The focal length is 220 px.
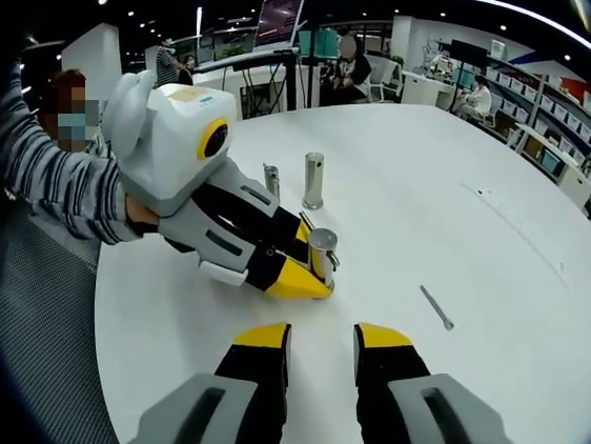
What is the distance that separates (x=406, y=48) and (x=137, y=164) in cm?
592.1

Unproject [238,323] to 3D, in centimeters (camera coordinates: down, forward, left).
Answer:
(8.2, 16.3, 4.8)

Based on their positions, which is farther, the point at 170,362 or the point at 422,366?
the point at 170,362

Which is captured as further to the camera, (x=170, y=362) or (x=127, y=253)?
(x=127, y=253)

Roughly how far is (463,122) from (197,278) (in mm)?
1019

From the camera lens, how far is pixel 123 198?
0.384 feet

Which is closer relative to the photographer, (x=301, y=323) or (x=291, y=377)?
(x=291, y=377)

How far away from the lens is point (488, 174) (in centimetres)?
34.7

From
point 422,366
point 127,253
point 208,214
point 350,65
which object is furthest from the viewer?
point 350,65

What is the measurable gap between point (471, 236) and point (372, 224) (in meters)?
0.142

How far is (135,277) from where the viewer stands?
0.191m

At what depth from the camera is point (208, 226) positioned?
137 mm

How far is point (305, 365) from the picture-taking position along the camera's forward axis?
0.454 ft

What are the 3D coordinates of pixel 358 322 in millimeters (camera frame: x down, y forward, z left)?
(81, 161, -49)

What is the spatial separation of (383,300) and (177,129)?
193mm

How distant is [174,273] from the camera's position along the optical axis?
198 millimetres

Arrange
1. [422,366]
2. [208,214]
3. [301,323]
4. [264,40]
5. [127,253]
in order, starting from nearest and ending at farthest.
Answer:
[422,366]
[208,214]
[301,323]
[127,253]
[264,40]

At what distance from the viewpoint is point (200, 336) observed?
154mm

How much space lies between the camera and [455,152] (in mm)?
409

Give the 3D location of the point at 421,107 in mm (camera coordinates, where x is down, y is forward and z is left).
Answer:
(-465, 706, -496)

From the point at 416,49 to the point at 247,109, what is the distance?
14.768 feet

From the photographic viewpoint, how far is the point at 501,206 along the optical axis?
0.871ft

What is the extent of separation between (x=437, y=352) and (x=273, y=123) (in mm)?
514
